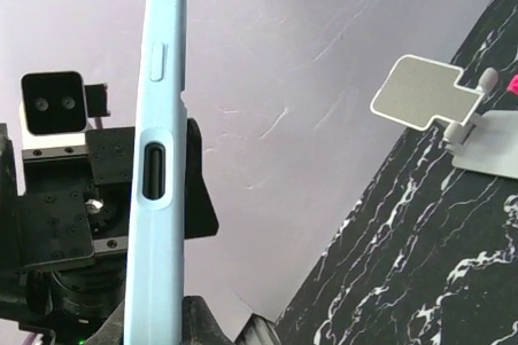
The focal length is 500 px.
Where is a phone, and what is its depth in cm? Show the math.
Location: (155, 253)
Edges: (131, 209), (183, 210)
Span in the image = sqrt((183 - 131)**2 + (210 - 209)**2) = 52 px
True span ~ 1.2 cm
Distance from the camera = focal length * true span / span in the image = 500 * 1.2 / 52 = 11.5 cm
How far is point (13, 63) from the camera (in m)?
0.640
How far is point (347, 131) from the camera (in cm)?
71.8
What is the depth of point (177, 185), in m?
0.123
